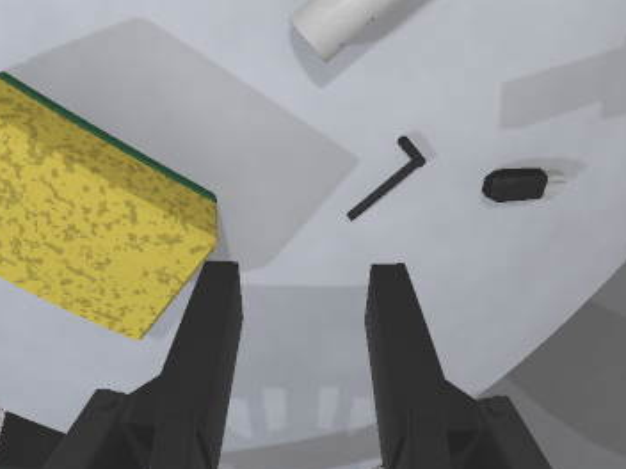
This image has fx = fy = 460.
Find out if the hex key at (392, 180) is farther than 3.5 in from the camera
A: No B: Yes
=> B: Yes
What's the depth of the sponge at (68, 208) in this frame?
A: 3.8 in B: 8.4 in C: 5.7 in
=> C: 5.7 in
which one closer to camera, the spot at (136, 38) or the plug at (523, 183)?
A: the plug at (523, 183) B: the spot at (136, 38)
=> B: the spot at (136, 38)
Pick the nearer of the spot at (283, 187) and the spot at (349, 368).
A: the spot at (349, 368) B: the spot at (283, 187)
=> B: the spot at (283, 187)
